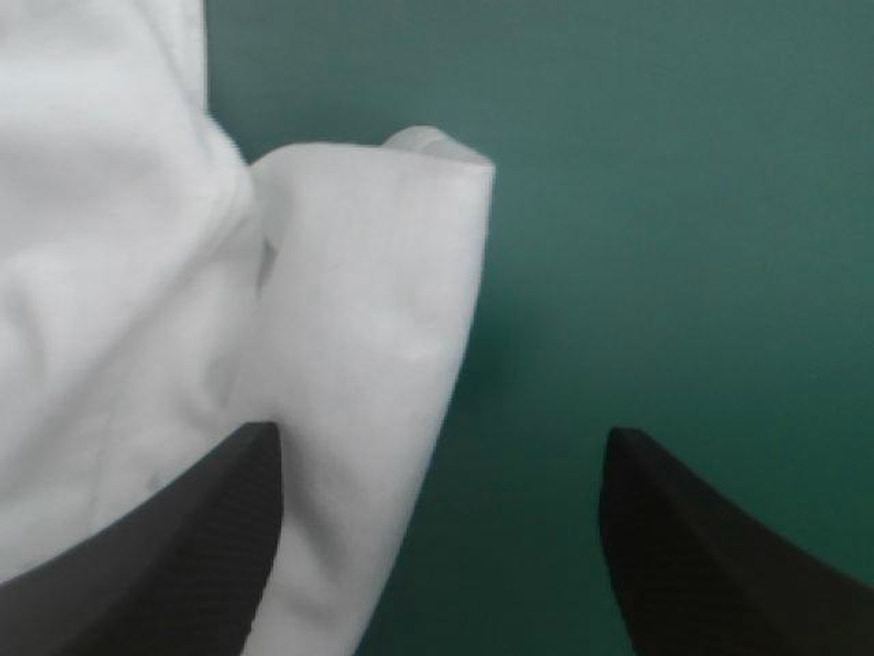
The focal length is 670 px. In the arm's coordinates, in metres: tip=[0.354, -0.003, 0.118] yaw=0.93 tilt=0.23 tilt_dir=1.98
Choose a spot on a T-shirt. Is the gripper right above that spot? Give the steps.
T-shirt: at (355, 342)
Where the gripper would land: (437, 457)
Error right in the picture ~ -0.016 m
Error up in the picture ~ 0.022 m
Picture right, in the arm's axes = (cos(yaw), sin(yaw)) = (cos(0.93), sin(0.93)) = (0.598, 0.802)
Picture up, in the arm's axes = (-sin(yaw), cos(yaw)) = (-0.802, 0.598)
Move = error right * picture right + error up * picture up = -0.016 * (0.598, 0.802) + 0.022 * (-0.802, 0.598) = (-0.027, 0.000) m
New position = tip + move = (0.354, -0.003) + (-0.027, 0.000) = (0.327, -0.003) m
Distance to move = sqrt((-0.027)**2 + 0.000**2) = 0.027 m
Lined up (within 0.02 m)? 0.027 >= 0.02, so no
